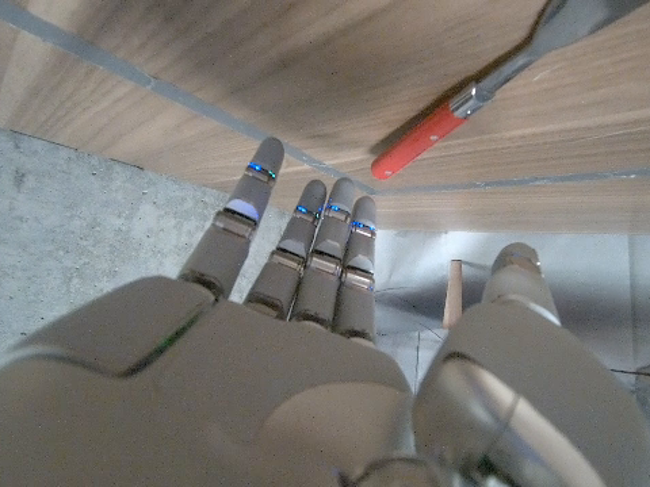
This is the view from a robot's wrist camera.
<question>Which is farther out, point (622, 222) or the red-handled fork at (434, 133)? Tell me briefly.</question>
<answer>point (622, 222)</answer>
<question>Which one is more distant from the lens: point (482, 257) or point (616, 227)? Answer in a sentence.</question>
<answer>Point (482, 257) is farther.</answer>
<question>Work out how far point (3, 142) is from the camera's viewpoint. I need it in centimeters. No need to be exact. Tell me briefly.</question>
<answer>Estimated at 30 cm.</answer>
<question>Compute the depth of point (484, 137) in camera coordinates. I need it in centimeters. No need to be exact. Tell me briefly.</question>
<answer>Estimated at 17 cm.</answer>
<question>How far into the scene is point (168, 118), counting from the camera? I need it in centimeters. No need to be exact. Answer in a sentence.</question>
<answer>It's 22 cm away.</answer>
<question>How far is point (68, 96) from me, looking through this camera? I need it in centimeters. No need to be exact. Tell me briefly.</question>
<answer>Close to 21 cm.</answer>
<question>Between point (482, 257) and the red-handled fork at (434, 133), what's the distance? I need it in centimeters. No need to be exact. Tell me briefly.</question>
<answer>approx 40 cm</answer>
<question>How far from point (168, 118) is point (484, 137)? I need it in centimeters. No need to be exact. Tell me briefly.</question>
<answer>About 21 cm.</answer>
